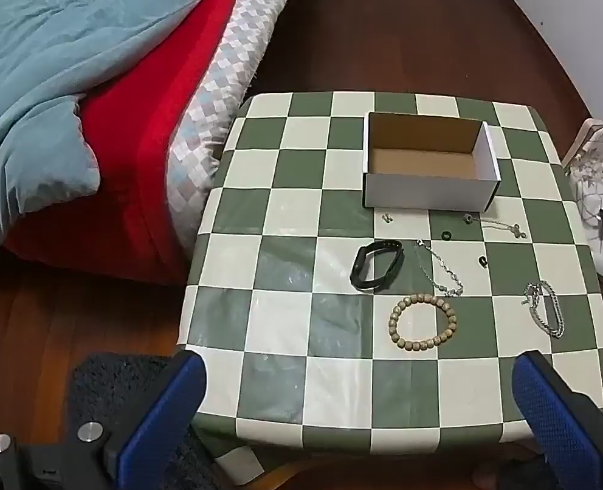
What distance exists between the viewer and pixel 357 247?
489 millimetres

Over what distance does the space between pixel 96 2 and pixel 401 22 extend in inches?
58.29

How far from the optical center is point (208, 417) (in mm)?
400

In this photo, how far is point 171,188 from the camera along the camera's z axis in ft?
1.957

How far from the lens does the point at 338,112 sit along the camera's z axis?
629 mm

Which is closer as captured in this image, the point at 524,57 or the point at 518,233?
the point at 518,233

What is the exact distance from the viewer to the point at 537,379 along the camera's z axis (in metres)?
0.085

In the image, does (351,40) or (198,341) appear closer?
(198,341)

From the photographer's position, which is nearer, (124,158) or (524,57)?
(124,158)

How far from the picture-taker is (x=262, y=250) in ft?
1.655

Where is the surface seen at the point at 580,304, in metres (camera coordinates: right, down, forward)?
(0.377, 0.083, 0.401)

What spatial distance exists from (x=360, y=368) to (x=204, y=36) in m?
0.787

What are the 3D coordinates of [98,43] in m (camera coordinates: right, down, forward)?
(-0.466, -0.433, 0.646)

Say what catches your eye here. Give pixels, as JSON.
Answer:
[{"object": "rumpled blue quilt", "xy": [49, 73]}]

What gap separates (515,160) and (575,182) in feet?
1.420

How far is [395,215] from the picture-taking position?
1.664 ft

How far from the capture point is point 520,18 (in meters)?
1.572

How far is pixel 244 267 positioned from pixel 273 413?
19.3 cm
